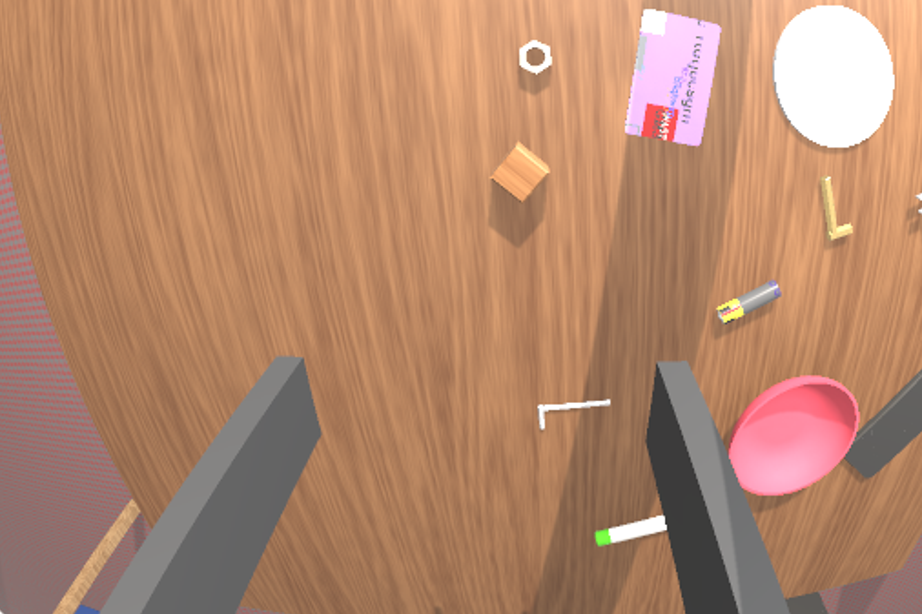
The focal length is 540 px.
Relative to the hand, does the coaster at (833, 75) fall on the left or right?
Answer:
right
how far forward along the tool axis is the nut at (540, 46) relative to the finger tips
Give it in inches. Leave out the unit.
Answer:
10.2
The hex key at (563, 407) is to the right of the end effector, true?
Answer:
Yes.
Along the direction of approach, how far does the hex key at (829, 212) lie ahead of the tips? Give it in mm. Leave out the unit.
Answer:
264
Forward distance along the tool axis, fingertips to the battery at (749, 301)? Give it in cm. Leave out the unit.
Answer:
25.7
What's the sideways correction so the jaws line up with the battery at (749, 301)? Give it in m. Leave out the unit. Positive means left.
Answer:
-0.172
